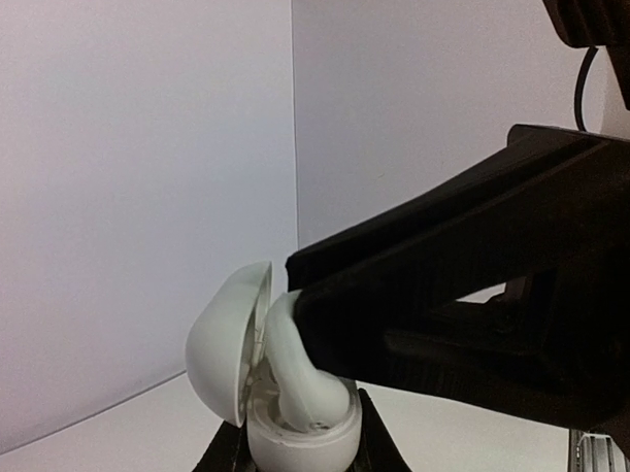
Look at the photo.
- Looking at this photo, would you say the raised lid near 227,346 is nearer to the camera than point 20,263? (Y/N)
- Y.
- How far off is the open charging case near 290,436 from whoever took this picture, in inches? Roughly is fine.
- 2in.
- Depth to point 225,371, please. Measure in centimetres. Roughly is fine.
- 7cm.
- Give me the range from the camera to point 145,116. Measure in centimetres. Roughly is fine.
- 56cm.
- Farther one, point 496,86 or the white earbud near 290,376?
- Point 496,86.
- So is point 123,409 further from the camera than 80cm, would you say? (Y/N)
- N.
